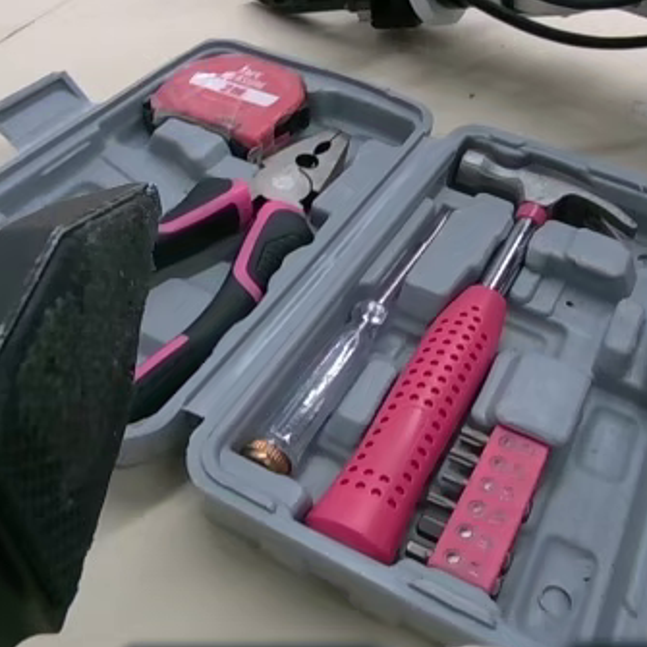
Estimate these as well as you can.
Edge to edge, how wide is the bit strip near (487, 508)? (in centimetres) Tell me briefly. The real width of the bit strip near (487, 508) is roughly 1.6 centimetres.
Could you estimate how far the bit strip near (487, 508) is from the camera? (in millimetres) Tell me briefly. The bit strip near (487, 508) has a depth from the camera of 186 millimetres.
